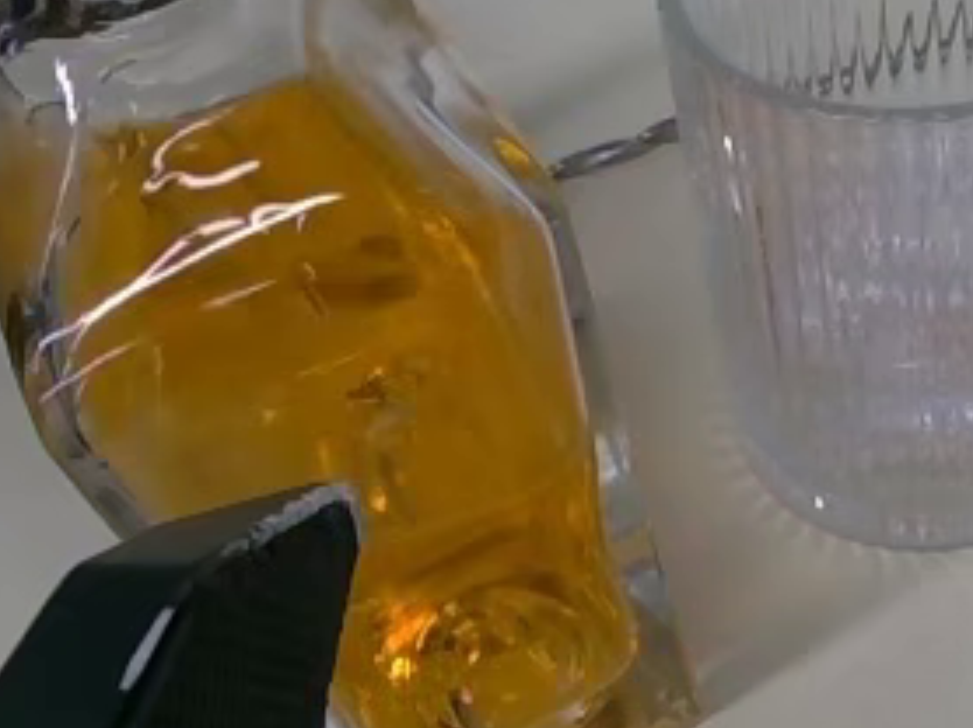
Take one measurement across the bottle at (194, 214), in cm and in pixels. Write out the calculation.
True size ≈ 5.2 cm
Endpoints: (5, 324), (453, 65)
Size in pixels = √((453 − 5)² + (324 − 65)²) = 517 px
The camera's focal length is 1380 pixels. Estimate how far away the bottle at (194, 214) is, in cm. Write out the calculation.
Depth = focal length × true size ÷ size in pixels = 1380 × 5.2 ÷ 517 = 13.9 cm
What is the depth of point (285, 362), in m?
0.14
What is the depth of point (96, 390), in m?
0.13
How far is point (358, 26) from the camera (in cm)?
14.0
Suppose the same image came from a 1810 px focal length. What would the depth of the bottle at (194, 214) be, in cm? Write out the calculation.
Depth = focal length × true size ÷ size in pixels = 1810 × 5.2 ÷ 517 = 18.2 cm
